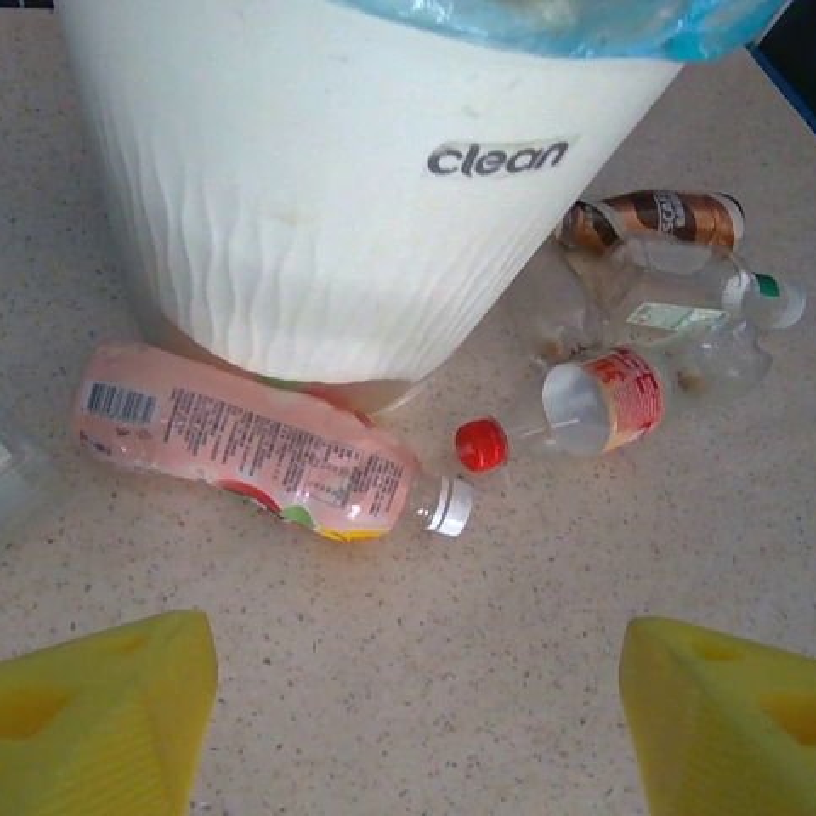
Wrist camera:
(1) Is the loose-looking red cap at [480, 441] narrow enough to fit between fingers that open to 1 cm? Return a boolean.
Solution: false
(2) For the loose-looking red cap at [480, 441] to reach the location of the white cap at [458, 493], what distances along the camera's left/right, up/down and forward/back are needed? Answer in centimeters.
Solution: 1.5 to the left, 2.7 down, 2.7 back
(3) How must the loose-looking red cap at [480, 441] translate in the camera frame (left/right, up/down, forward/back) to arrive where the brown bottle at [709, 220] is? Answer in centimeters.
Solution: 19.1 to the right, 16.3 up, 12.6 forward
